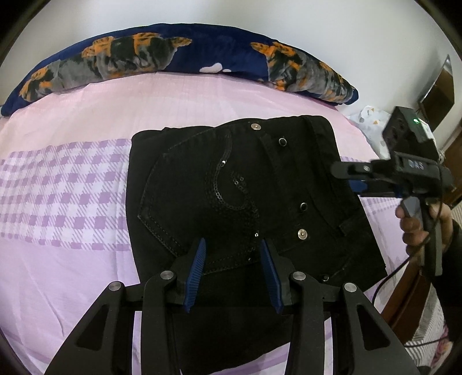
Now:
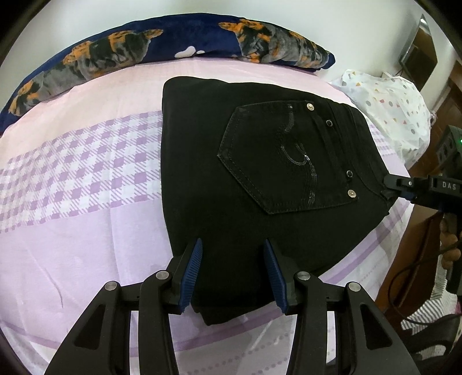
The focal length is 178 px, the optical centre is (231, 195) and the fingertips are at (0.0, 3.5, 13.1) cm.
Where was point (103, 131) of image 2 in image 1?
[113, 152]
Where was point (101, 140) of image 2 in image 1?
[110, 163]
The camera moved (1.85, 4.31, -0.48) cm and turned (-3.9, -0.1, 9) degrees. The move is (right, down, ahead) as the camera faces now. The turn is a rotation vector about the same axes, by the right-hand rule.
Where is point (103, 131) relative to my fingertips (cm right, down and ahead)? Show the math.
Match in image 1: (113, 152)
Lens distortion: too large to triangulate
Depth: about 17.6 cm
Right of the camera: about -16.7 cm
Down from the camera: about -8.4 cm
From the fingertips = (right, down, depth) - fingertips = (-16.7, -8.4, 17.6) - (0.0, 3.5, 13.1) = (-16.7, -11.9, 4.5) cm
Would closing now pinch that exact spot? no
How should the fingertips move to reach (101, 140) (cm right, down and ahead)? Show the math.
Match in image 1: (110, 163)
Lens distortion: too large to triangulate
Depth: about 16.8 cm
Right of the camera: about -16.1 cm
Down from the camera: about -6.8 cm
From the fingertips = (right, down, depth) - fingertips = (-16.1, -6.8, 16.8) - (0.0, 3.5, 13.1) = (-16.1, -10.3, 3.7) cm
Would closing now pinch that exact spot? no
